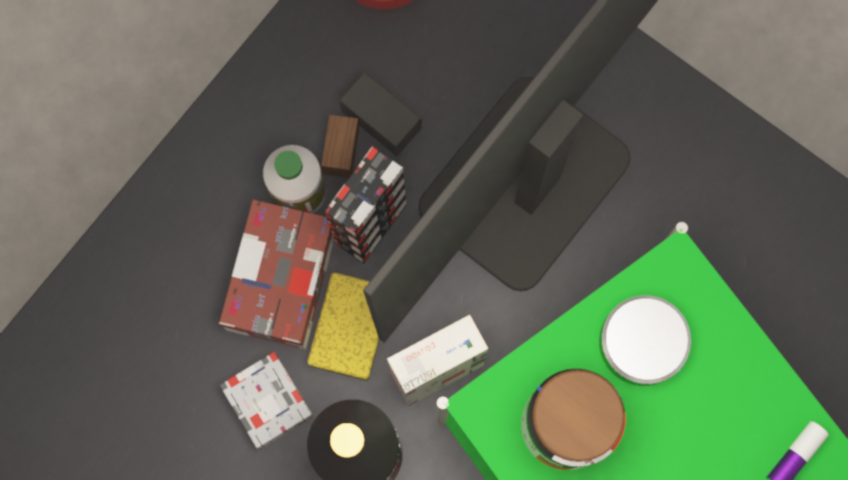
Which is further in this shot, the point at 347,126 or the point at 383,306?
the point at 347,126

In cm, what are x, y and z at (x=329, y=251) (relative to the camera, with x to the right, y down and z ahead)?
(-10.9, 1.3, 163.3)

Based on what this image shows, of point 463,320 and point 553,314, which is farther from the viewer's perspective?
point 553,314

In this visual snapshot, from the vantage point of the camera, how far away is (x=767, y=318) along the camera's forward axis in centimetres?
162.9

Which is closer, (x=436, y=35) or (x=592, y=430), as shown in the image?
(x=592, y=430)

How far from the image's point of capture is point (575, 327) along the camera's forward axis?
1.39 metres

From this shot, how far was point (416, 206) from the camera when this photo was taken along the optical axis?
5.440 feet

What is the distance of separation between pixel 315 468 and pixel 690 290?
40.7cm

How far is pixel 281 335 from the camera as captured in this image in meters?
1.57

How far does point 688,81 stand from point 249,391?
24.91 inches

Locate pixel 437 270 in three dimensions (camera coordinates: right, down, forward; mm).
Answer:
(14, 31, 1453)

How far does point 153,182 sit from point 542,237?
1.516ft

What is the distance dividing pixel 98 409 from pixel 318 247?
0.32m

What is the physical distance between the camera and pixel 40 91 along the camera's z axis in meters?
2.67

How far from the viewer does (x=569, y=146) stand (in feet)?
4.87

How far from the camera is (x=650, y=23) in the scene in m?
2.68

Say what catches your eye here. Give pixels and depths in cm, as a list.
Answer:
- block (381,114): 163.2 cm
- box (367,205): 146.9 cm

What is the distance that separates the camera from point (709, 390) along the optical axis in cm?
137.4
